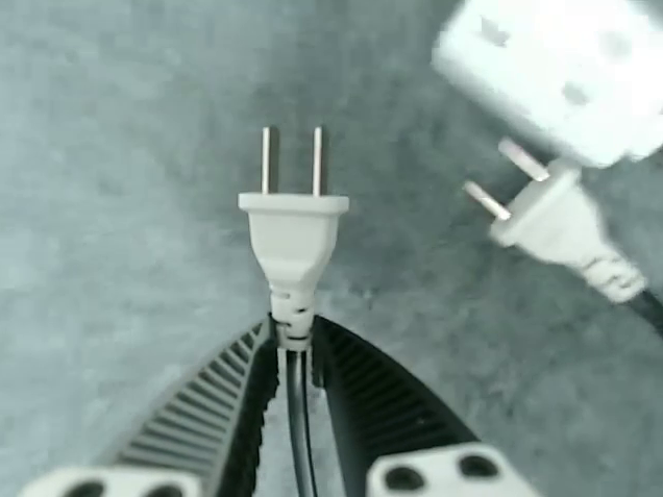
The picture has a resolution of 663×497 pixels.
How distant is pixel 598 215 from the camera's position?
0.418 ft

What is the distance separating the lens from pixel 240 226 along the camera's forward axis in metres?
0.148

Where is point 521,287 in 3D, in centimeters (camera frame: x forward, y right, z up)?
(13.5, 5.4, -1.1)

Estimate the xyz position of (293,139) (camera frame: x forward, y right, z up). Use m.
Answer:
(0.140, -0.011, 0.033)

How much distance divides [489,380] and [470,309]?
0.074 ft

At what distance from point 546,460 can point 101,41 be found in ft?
0.610

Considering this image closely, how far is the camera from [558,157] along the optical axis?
0.124 metres

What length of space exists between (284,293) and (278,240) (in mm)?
15

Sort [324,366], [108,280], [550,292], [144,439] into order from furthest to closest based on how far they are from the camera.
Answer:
[108,280], [550,292], [324,366], [144,439]

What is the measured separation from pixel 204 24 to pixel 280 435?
13.1cm

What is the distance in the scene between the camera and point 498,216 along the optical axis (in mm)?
127

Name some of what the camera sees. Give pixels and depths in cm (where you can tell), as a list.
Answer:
- white outlet socket (557, 67)
- white two-prong plug (294, 221): 10.9 cm

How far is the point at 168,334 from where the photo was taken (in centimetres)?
16.0

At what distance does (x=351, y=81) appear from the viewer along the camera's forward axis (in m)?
0.134

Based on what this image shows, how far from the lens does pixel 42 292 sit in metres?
0.167

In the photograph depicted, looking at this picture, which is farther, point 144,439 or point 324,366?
point 324,366

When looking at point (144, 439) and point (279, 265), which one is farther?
point (279, 265)

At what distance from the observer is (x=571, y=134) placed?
4.29 inches
